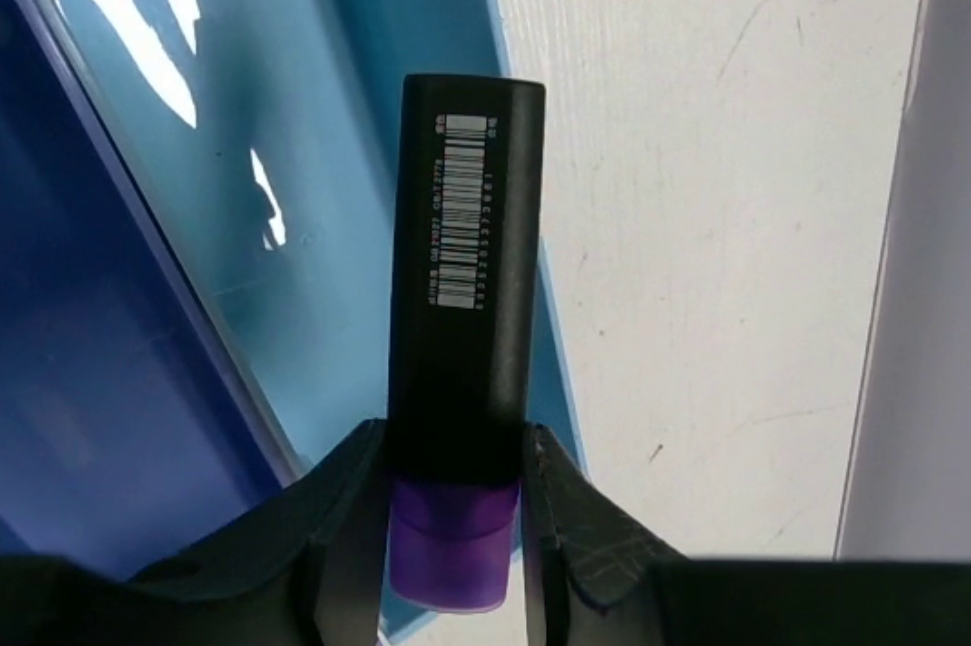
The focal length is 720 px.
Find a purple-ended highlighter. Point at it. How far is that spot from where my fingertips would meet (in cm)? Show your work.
Where the fingertips would meet: at (456, 439), depth ≈ 14.9 cm
Purple-ended highlighter: at (472, 129), depth ≈ 11.6 cm
Ahead = object depth - fingertip depth = 11.6 - 14.9 = -3.3 cm
Right of the fingertips ≈ 0.4 cm
Down from the fingertips ≈ -5.4 cm
Straight-line distance = sqrt(ahead^2 + right^2 + down^2) = sqrt((-3.3)^2 + 0.4^2 + (-5.4)^2) = 6.3 cm
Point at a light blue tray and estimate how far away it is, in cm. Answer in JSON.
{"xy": [244, 51], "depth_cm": 17.8}
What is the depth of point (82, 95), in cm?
15.9
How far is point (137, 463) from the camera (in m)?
0.208
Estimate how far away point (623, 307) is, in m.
0.299
